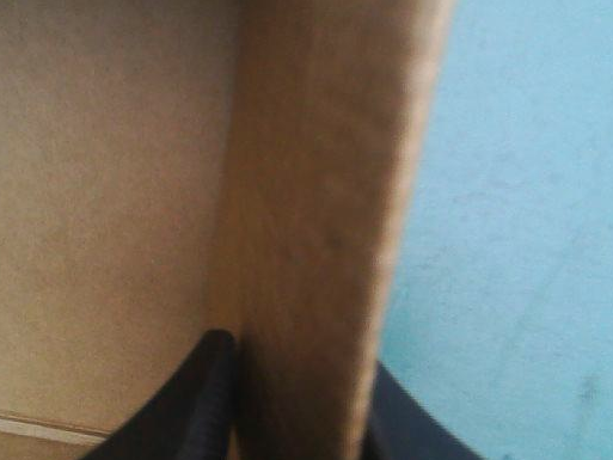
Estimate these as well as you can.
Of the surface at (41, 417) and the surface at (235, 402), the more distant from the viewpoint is the surface at (41, 417).
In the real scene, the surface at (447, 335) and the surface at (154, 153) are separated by 5 inches, point to point.
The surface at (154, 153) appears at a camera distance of 8 inches.
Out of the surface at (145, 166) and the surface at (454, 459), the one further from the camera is the surface at (145, 166).
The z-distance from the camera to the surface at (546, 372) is 9 inches.
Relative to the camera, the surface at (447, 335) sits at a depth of 9 inches.
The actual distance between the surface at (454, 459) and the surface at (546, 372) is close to 6 inches.
